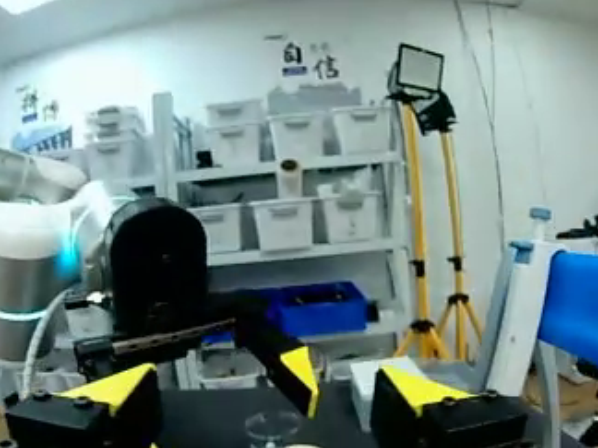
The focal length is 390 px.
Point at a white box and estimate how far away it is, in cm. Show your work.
Pixel: (283, 220)
Edge pixels: (257, 226), (310, 222)
Span in pixels = sqrt((310 - 257)^2 + (226 - 222)^2) = 53 px
Actual span ≈ 24.5 cm
Distance = focal length * actual span / span in pixels = 390 * 24.5 / 53 = 180.3 cm
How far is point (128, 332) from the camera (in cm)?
24.5
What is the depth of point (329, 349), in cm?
218.5
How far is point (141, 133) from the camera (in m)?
2.108
